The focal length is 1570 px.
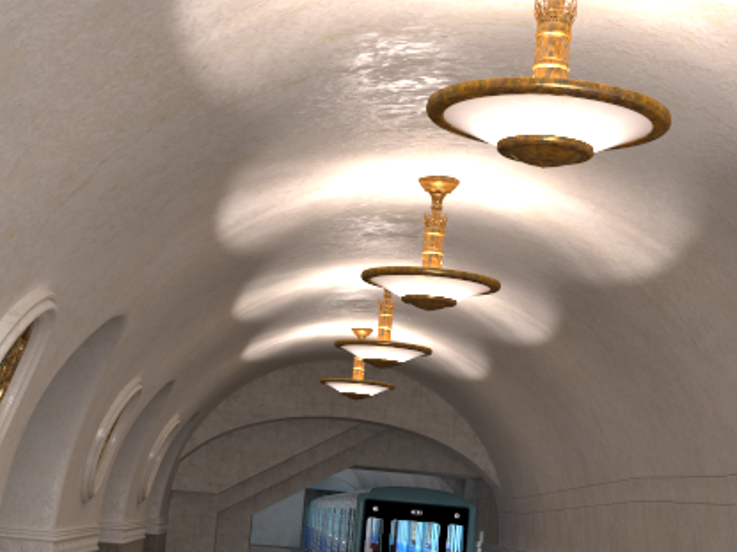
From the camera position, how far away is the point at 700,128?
8.57 meters

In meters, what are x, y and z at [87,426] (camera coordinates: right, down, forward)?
(-2.34, 1.26, 13.10)

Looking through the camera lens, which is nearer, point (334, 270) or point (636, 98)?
point (636, 98)

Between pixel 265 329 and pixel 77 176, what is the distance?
1158 centimetres

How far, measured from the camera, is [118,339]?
12135 mm

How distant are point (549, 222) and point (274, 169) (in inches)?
106

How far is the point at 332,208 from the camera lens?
1222cm

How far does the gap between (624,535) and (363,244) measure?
16.4 ft

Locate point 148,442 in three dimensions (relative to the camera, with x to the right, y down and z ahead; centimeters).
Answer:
(-266, 202, 1896)

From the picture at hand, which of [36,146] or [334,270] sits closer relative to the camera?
[36,146]

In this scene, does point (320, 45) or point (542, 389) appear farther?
point (542, 389)

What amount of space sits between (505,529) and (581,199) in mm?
15322

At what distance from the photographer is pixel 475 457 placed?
25.5 meters

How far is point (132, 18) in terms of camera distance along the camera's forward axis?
609 cm

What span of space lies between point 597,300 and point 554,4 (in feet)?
23.3

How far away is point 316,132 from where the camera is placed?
31.3ft

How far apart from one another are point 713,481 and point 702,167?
489 centimetres

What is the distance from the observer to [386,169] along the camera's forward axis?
36.2 feet

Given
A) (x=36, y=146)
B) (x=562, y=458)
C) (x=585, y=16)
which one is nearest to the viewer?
(x=36, y=146)

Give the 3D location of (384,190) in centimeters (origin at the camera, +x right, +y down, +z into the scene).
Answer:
(12, -63, 1179)

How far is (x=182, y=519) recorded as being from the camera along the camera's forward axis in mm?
26698

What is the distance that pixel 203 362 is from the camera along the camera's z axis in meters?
18.4

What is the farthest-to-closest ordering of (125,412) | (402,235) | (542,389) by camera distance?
(542,389)
(125,412)
(402,235)
